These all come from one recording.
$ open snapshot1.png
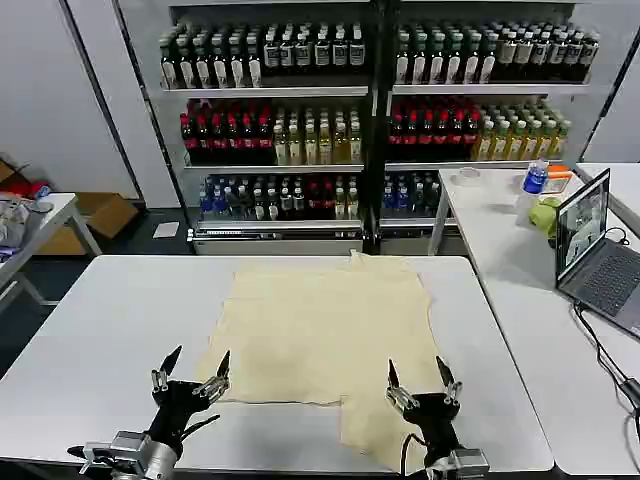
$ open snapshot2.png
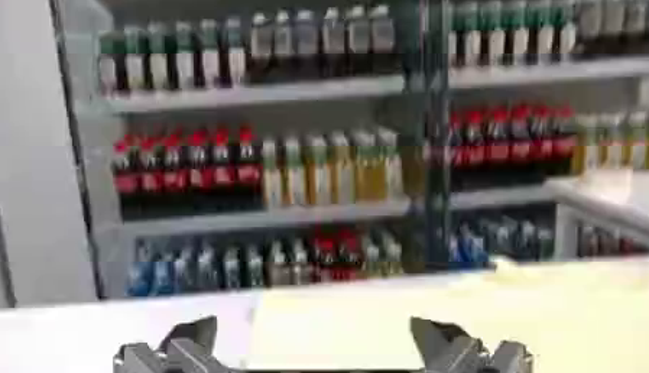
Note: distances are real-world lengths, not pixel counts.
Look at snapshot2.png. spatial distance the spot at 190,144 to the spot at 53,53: 2.9 ft
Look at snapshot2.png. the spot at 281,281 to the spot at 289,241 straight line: 0.6 ft
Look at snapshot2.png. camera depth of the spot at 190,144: 4.6 ft
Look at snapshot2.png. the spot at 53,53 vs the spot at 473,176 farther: the spot at 53,53
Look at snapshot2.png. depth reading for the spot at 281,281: 4.7 ft
